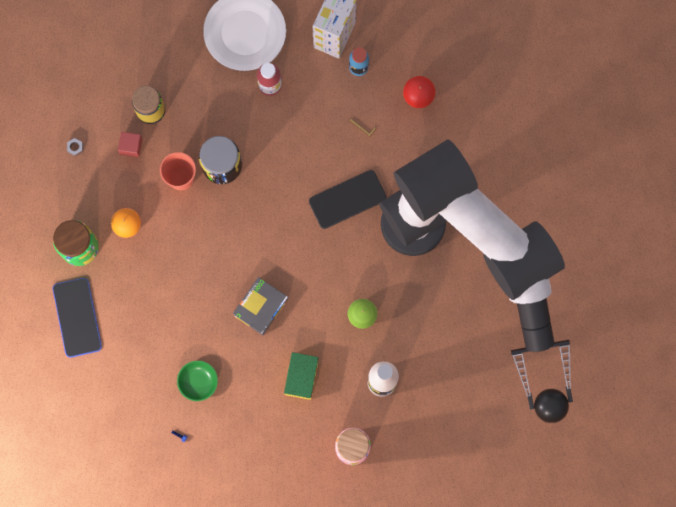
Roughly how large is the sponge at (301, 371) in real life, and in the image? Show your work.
Real size ≈ 8.7 cm
Endpoints: (297, 396), (305, 354)
Size in the image = √((305 − 297)² + (396 − 354)²) = 43 px
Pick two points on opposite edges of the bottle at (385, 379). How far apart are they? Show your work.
Real size ≈ 5.8 cm
Endpoints: (369, 374), (396, 383)
Size in the image = √((396 − 369)² + (383 − 374)²) = 28 px
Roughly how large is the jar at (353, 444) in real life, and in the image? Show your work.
Real size ≈ 7.2 cm
Endpoints: (353, 427), (353, 464)
Size in the image = 464 − 427 = 37 px
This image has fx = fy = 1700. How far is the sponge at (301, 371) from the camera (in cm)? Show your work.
Depth = focal length × real size / size in the image = 1700 × 8.7 / 43 = 344.0 cm
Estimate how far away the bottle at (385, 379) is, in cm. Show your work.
Depth = focal length × real size / size in the image = 1700 × 5.8 / 28 = 352.1 cm
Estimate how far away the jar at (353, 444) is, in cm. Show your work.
Depth = focal length × real size / size in the image = 1700 × 7.2 / 37 = 330.8 cm
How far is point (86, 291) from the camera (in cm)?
358.2
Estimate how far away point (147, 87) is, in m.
3.56
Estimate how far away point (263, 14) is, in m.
3.68
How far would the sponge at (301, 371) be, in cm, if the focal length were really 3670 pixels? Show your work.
Depth = focal length × real size / size in the image = 3670 × 8.7 / 43 = 742.5 cm
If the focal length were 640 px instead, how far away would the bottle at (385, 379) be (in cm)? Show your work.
Depth = focal length × real size / size in the image = 640 × 5.8 / 28 = 132.6 cm
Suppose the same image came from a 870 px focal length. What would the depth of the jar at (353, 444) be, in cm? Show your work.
Depth = focal length × real size / size in the image = 870 × 7.2 / 37 = 169.3 cm
